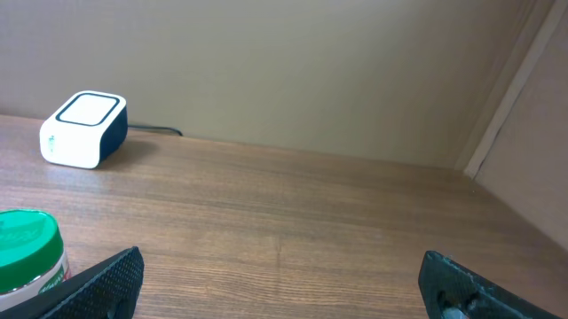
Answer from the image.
fingertip distance (the green-lidded jar): 21 centimetres
